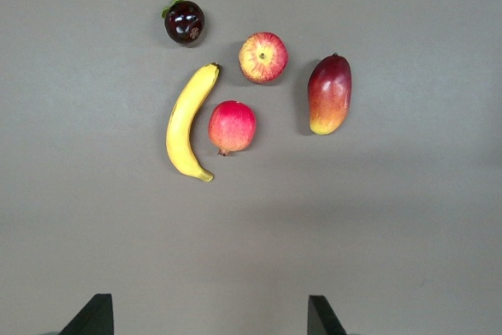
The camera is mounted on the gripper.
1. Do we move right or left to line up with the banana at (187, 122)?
left
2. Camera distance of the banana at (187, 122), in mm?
531
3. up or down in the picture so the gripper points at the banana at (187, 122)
up
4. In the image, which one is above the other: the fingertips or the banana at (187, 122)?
the banana at (187, 122)
